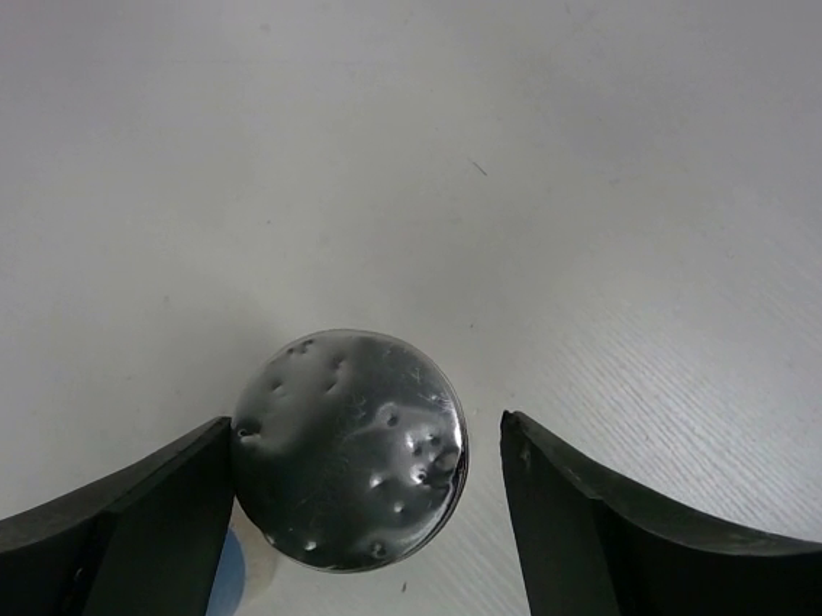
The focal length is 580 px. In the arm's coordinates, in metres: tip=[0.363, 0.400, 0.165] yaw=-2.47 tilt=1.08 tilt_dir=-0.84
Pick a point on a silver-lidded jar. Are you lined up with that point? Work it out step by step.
Silver-lidded jar: at (350, 438)
Where the gripper would land if it went straight down: (369, 426)
Offset right in the image ≈ -0.002 m
Offset up in the image ≈ -0.005 m
Image right, in the arm's axes = (cos(yaw), sin(yaw)) = (cos(-2.47), sin(-2.47)) = (-0.783, -0.622)
Image up, in the arm's axes = (-sin(yaw), cos(yaw)) = (0.622, -0.783)
Move = offset right × image right + offset up × image up = -0.002 × (-0.783, -0.622) + (-0.005) × (0.622, -0.783) = (-0.002, 0.005) m
Target = tip + move = (0.363, 0.400) + (-0.002, 0.005) = (0.361, 0.405) m
Length of the move = √((-0.002)² + 0.005²) = 0.005 m
Lined up (within 0.02 m)? 0.005 < 0.02, so yes
